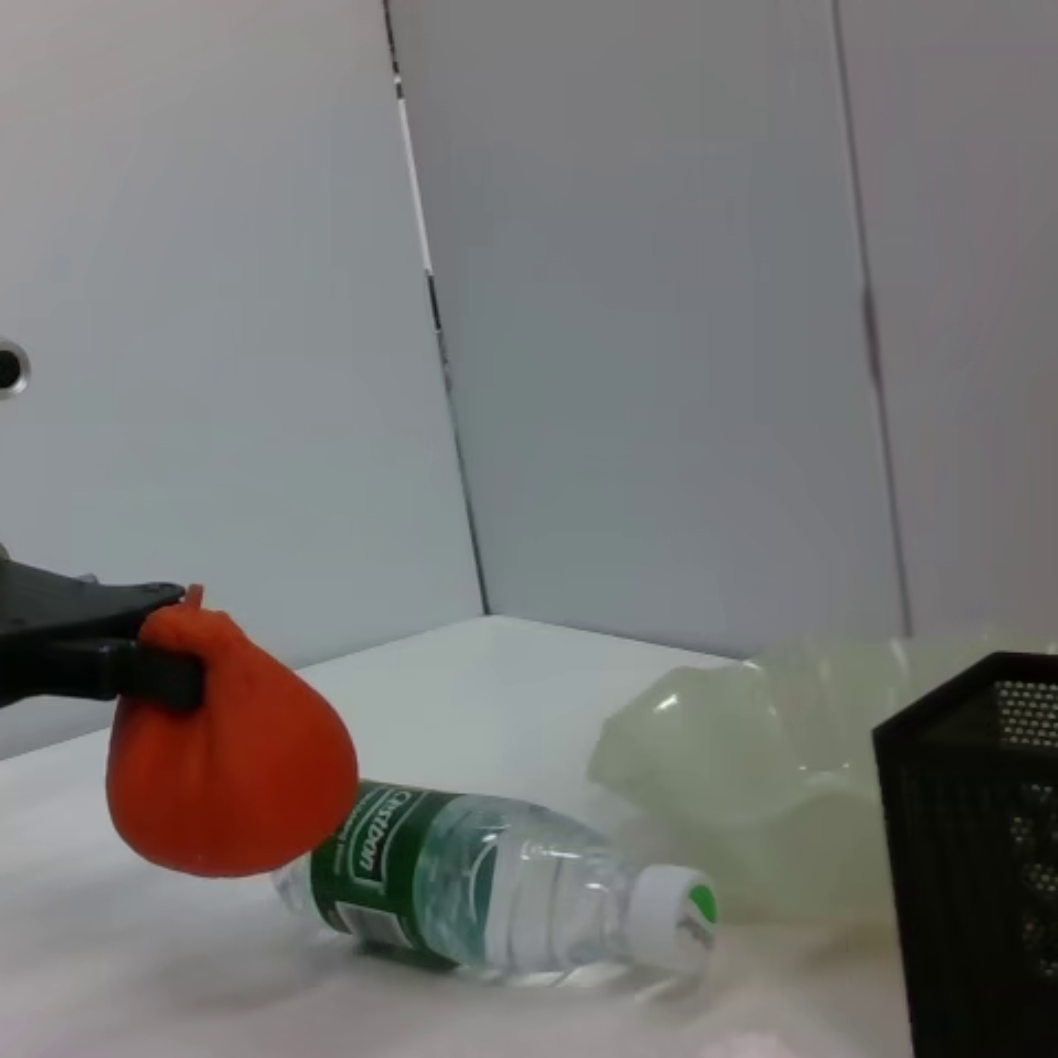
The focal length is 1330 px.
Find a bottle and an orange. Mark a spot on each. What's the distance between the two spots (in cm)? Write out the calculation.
Bottle: pixel (497, 884), depth: about 46.4 cm
Orange: pixel (225, 752), depth: about 43.3 cm
Offset across the image: about 10.4 cm
Depth offset = 46.4 - 43.3 = 3.1 cm
Total distance = sqrt(offset across the image^2 + depth offset^2) = sqrt(10.4^2 + 3.1^2) = 10.9 cm
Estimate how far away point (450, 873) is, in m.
0.473
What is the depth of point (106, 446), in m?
0.944
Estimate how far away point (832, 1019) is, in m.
0.423
